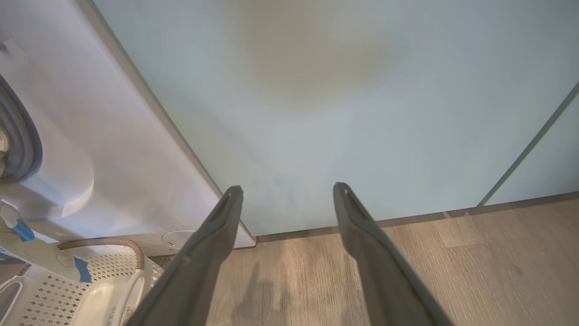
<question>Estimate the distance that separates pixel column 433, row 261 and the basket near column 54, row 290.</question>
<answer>approx. 77.5 cm</answer>
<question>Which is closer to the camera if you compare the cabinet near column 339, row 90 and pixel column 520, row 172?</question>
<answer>the cabinet near column 339, row 90</answer>
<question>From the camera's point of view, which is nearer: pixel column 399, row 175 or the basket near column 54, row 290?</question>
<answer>pixel column 399, row 175</answer>
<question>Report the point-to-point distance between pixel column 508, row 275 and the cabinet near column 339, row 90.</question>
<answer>approx. 47.9 cm</answer>
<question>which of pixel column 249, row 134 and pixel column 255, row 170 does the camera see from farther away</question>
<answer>pixel column 255, row 170</answer>
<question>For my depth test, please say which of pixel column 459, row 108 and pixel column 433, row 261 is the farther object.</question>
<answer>pixel column 433, row 261</answer>
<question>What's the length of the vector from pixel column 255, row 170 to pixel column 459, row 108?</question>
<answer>approx. 22.8 cm</answer>
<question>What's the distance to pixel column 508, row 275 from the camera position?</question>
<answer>approx. 38.0 cm</answer>
